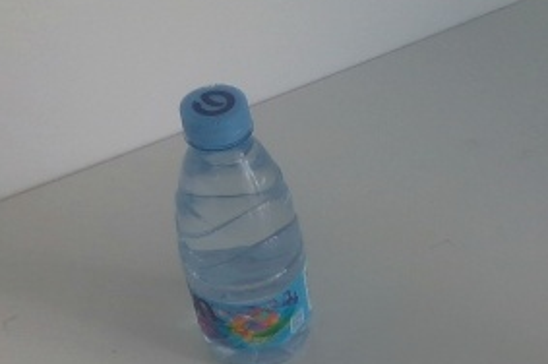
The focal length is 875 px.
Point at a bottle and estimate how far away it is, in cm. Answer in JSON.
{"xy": [242, 231], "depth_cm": 41.1}
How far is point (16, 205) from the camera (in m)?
0.612
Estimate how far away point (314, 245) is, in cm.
56.3
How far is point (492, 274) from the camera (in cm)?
53.3
